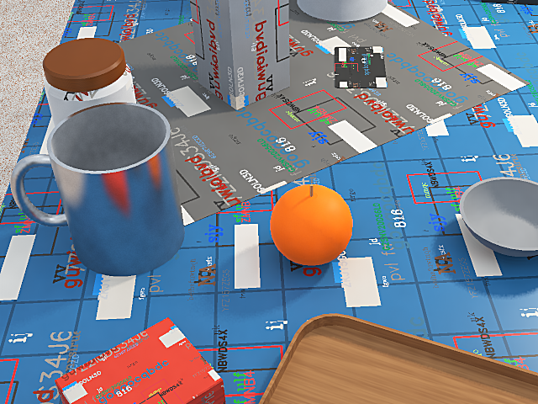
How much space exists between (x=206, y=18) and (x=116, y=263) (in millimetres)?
275

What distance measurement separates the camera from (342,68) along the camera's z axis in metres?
0.81

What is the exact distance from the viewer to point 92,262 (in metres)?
0.58

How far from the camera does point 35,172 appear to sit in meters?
0.69

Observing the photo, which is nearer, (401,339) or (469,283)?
(401,339)

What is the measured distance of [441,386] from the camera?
1.616ft

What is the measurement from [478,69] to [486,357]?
1.299 ft

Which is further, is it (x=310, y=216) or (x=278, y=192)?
(x=278, y=192)

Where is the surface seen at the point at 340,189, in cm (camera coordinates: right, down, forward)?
(6.2, -1.1, 65.5)

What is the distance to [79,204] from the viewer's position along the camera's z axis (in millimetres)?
541

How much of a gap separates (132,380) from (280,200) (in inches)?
6.93

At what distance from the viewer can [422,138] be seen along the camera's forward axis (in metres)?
0.71

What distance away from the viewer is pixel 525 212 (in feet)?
2.02

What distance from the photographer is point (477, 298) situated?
554 millimetres

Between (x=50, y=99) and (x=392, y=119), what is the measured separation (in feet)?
1.06

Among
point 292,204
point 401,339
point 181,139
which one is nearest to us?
point 401,339

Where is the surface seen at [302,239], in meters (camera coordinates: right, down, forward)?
(0.024, 0.027, 0.549)
